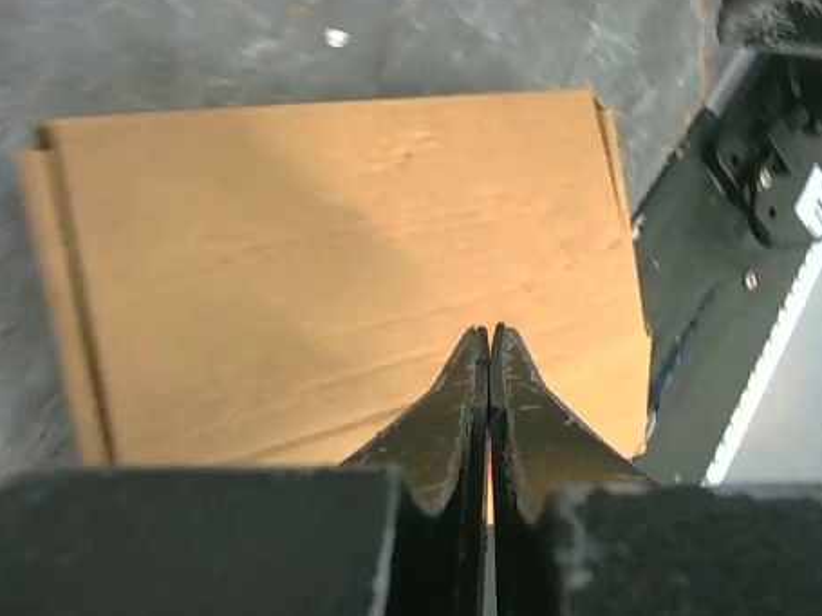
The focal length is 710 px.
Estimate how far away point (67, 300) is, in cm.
16.2
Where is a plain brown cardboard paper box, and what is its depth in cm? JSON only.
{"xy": [268, 275], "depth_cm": 18.9}
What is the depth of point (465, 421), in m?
0.093
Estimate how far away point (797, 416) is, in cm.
40.0
